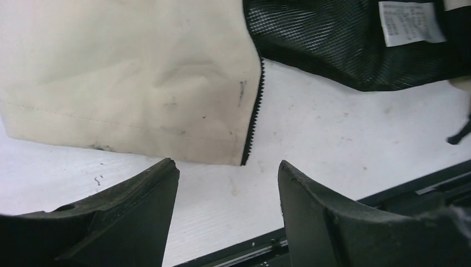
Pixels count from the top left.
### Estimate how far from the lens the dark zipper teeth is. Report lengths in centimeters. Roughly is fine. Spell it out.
Twenty-three centimetres

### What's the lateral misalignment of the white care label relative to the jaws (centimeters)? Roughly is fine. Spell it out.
Right sixteen centimetres

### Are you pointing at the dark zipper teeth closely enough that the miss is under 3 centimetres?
No

